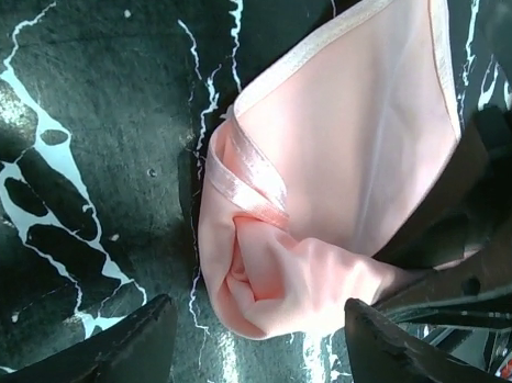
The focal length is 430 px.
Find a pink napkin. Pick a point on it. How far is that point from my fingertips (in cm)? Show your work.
Where the fingertips would meet: at (263, 307), depth ≈ 14.9 cm
Pink napkin: at (329, 149), depth ≈ 20.7 cm
Ahead = object depth − fingertip depth = 20.7 − 14.9 = 5.8 cm
Right of the fingertips ≈ 3.1 cm
Down from the fingertips ≈ -6.9 cm
Straight-line distance = √(ahead² + right² + down²) = √(5.8² + 3.1² + (-6.9)²) = 9.5 cm
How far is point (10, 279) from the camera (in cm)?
12.9
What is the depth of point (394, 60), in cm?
22.0
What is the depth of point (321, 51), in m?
0.185
